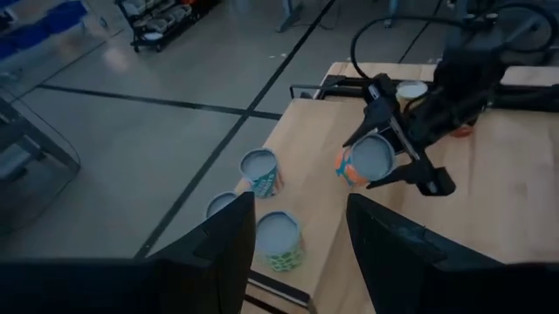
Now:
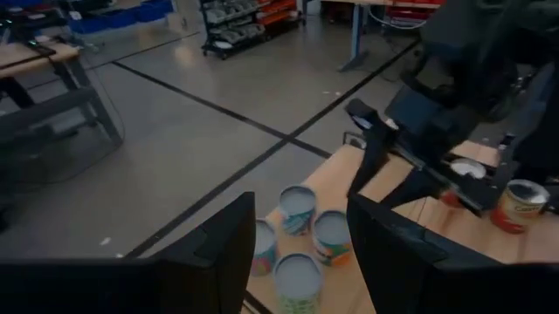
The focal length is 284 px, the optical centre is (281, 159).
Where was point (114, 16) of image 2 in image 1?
[22, 34]
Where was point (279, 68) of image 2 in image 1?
[219, 45]
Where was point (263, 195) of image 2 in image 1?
[239, 175]
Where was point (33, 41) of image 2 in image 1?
out of view
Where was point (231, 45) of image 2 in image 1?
[161, 34]
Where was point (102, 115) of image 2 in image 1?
[47, 144]
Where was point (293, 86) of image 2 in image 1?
[237, 60]
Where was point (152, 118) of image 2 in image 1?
[103, 132]
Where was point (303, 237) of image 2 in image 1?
[274, 197]
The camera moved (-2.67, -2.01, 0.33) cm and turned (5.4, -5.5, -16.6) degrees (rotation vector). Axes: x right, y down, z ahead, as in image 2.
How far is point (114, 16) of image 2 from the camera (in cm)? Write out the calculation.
In image 1: (22, 34)
Lens distortion: small
Corrected for the turn = (22, 34) rotated by (-5.4, 5.5, 16.6) degrees = (114, 15)
Disparity in y = 15 - 16 = -1 px, too small to triangulate
Depth ≈ 448.6 cm
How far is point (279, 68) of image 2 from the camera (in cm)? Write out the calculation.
In image 1: (219, 45)
Lens distortion: small
Corrected for the turn = (219, 45) rotated by (-5.4, 5.5, 16.6) degrees = (278, 67)
Disparity in x = 278 - 279 = -1 px, too small to triangulate
Depth ≈ 372.0 cm
